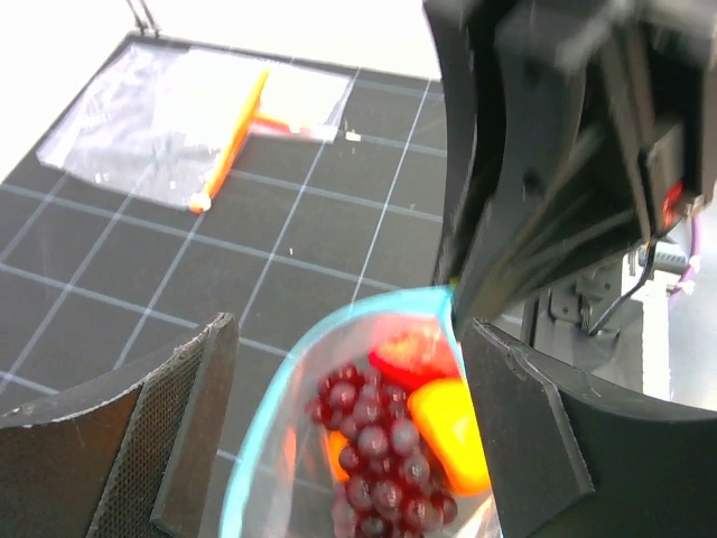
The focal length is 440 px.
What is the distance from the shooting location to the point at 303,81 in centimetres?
64.8

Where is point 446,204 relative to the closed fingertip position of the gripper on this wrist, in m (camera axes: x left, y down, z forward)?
(-0.035, -0.042, 0.010)

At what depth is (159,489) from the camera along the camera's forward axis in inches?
3.51

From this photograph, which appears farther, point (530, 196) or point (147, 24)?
point (147, 24)

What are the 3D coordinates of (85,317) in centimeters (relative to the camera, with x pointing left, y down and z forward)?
(30.5, 5.2, 48.5)

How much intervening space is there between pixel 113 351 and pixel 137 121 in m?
0.342

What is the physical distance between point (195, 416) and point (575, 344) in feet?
1.389

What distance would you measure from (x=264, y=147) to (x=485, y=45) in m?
0.517

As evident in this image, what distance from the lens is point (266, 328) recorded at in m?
0.469

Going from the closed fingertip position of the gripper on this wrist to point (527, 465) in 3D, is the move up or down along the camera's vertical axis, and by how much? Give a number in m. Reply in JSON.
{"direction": "down", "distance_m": 0.024}

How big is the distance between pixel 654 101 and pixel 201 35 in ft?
2.571

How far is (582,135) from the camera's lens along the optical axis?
11.3 centimetres

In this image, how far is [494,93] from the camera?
126 millimetres

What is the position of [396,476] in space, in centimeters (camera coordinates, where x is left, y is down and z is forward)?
(-2.3, 12.9, 27.5)

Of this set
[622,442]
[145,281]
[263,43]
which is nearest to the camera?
[622,442]

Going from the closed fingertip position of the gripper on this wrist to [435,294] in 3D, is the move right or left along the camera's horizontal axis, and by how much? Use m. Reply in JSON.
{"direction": "right", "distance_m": 0.033}

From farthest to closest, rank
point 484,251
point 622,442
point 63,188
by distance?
point 63,188, point 484,251, point 622,442

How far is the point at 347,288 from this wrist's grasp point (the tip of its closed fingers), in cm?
33.8

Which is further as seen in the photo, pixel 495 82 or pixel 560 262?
pixel 560 262

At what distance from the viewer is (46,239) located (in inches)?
21.27

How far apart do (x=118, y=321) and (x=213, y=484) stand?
8.27 inches

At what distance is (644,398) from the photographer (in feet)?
0.261

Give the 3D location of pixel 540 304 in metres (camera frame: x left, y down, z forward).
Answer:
(-0.191, 0.035, 0.464)

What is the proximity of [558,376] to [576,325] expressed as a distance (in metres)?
0.405

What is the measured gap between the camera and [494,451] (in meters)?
0.116

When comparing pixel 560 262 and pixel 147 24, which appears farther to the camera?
pixel 147 24

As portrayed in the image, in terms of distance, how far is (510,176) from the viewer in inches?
4.95
